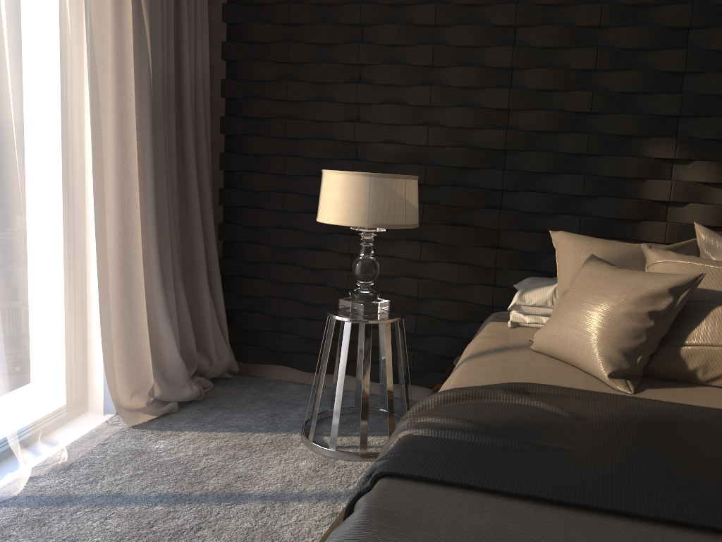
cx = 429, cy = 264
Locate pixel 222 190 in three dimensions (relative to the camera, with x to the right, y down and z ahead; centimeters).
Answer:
(-117, -42, 350)

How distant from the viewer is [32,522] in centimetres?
209

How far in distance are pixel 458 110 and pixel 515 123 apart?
0.29m

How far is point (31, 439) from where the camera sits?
2.35 meters

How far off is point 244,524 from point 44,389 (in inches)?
39.5

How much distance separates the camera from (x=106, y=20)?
2542mm

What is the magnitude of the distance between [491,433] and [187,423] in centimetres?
195

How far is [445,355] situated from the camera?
329 cm

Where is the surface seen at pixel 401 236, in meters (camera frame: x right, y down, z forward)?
(-0.15, -0.15, 3.29)

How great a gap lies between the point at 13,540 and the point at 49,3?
187 cm

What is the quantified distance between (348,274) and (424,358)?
0.61 m

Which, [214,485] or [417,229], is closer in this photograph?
[214,485]

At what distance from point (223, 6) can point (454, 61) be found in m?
1.32

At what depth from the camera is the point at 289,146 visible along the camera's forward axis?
11.2 ft

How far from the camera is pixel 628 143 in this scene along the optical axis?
9.79 feet

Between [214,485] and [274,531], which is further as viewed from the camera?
[214,485]

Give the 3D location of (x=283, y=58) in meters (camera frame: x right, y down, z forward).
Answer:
(-0.78, -1.10, 3.32)

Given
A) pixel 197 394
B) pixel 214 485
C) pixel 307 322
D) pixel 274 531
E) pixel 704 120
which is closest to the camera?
pixel 274 531

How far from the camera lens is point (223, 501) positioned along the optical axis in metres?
2.30

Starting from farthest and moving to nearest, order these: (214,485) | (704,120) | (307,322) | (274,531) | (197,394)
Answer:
(307,322) → (197,394) → (704,120) → (214,485) → (274,531)

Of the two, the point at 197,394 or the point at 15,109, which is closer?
the point at 15,109

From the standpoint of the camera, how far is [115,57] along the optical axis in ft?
8.72

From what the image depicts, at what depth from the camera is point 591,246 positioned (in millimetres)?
2526
